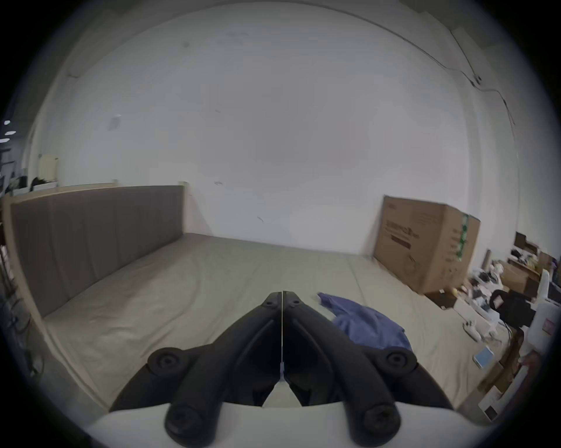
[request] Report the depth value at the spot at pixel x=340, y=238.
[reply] 122 centimeters
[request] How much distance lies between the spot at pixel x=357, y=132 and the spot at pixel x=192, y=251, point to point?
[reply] 141 centimeters
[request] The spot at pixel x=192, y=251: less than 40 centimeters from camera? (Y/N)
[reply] N
